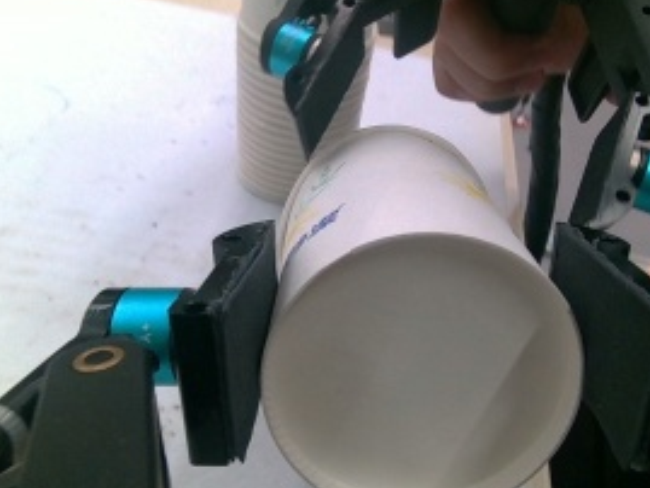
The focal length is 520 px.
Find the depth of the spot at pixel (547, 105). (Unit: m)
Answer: 0.209 m
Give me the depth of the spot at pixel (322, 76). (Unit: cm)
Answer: 14.1 cm
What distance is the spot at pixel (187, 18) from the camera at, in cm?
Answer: 51.2 cm
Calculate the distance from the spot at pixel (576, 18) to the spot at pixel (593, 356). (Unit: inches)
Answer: 6.0 in
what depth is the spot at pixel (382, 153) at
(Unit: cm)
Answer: 12.2 cm
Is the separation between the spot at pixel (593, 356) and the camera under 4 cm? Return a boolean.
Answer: False
